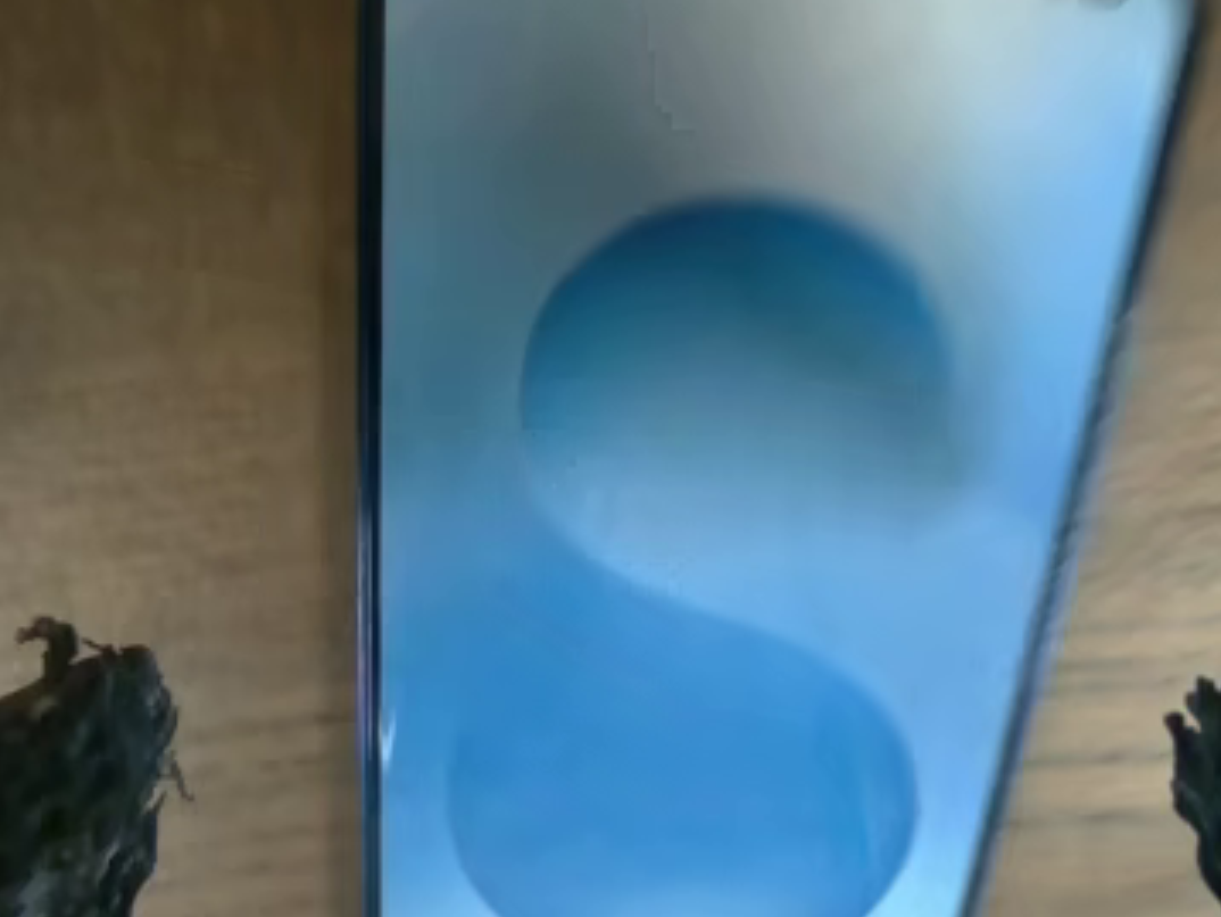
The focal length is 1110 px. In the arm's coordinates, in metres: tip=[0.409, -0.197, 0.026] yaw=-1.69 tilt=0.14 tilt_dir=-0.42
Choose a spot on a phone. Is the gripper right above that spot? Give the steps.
Phone: at (769, 114)
Where the gripper would land: (679, 580)
Gap right in the picture ~ 0.008 m
Gap up in the picture ~ 0.049 m
Picture right, in the arm's axes = (cos(yaw), sin(yaw)) = (cos(-1.69), sin(-1.69)) = (-0.119, -0.993)
Picture up, in the arm's axes = (-sin(yaw), cos(yaw)) = (0.993, -0.119)
Move = gap right * picture right + gap up * picture up = 0.008 * (-0.119, -0.993) + 0.049 * (0.993, -0.119) = (0.048, -0.014) m
Target = tip + move = (0.409, -0.197) + (0.048, -0.014) = (0.457, -0.211) m
Distance to move = sqrt(0.048**2 + (-0.014)**2) = 0.050 m
Lined up (within 0.02 m)? 0.050 >= 0.02, so no
